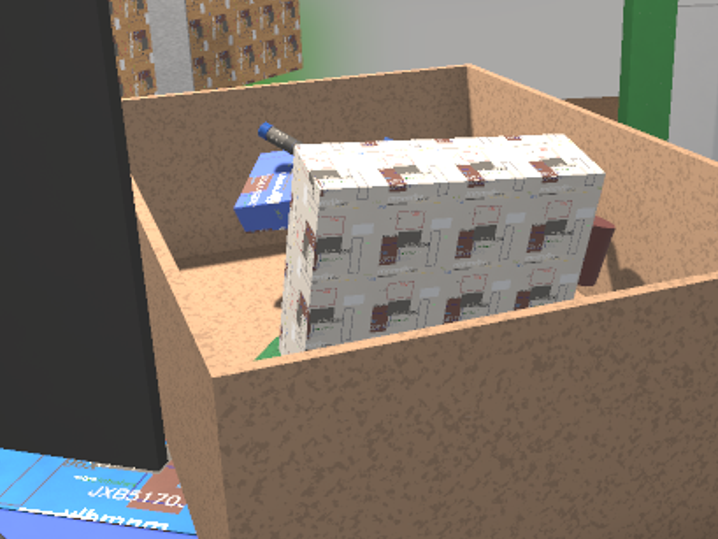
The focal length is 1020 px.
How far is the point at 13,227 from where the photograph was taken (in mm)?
424

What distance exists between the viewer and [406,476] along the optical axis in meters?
0.499

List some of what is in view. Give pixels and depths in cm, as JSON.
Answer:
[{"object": "box", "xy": [430, 234], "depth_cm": 63.6}]

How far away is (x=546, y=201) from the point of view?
65.0 centimetres

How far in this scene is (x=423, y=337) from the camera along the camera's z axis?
1.556 feet

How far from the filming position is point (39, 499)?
667mm

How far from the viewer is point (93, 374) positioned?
44.0 cm

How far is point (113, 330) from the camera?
428 mm

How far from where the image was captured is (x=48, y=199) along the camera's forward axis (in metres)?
0.414

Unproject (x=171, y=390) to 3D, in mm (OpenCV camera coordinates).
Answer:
(-114, 74, 631)
